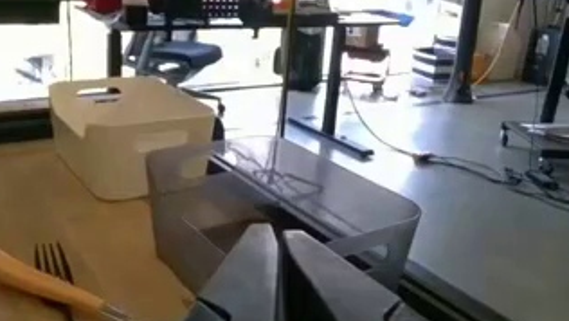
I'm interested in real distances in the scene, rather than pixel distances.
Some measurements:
point (209, 51) / point (429, 110) distance: 1.78m
3D dist point (287, 29) to point (22, 45): 1.72m
d(point (530, 136), point (96, 282)): 3.61m
depth order point (530, 136) vs point (445, 62) - farther: Point (445, 62)
